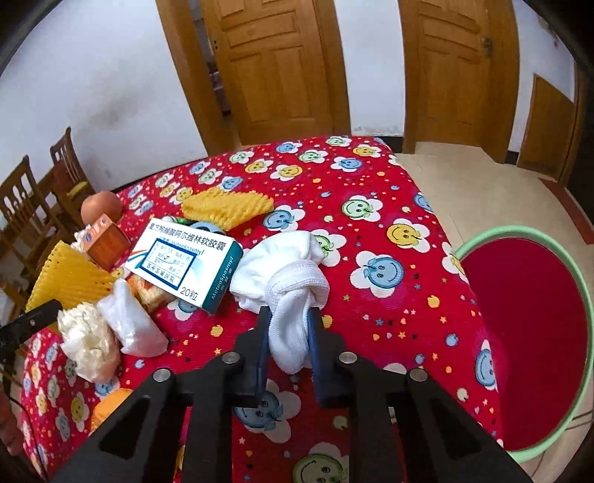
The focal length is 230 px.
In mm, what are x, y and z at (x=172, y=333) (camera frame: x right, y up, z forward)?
(-89, -59, 148)

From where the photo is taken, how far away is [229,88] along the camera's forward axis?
1341 millimetres

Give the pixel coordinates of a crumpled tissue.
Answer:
[87,345]

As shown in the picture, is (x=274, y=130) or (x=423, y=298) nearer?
(x=423, y=298)

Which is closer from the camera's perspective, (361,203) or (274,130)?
(361,203)

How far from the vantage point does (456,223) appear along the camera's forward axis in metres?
0.855

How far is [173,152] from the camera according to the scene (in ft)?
4.612

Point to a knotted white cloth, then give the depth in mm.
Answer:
(286, 282), 117 mm

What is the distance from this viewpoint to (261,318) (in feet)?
0.347

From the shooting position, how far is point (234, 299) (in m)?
0.159

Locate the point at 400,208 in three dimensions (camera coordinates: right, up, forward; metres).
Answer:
(0.099, 0.041, 0.190)

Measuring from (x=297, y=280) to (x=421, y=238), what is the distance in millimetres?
114

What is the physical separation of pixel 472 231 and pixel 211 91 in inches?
69.01

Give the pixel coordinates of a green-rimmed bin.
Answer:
(579, 297)

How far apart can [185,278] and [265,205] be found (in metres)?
0.104

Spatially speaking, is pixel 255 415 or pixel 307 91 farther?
pixel 307 91

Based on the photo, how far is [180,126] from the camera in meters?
1.245

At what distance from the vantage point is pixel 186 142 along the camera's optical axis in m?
1.345

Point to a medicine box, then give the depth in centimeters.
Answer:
(185, 260), 13.9 centimeters

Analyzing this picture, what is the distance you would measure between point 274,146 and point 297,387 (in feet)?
1.036

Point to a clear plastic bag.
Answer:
(132, 323)

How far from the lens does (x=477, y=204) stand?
90.8 centimetres
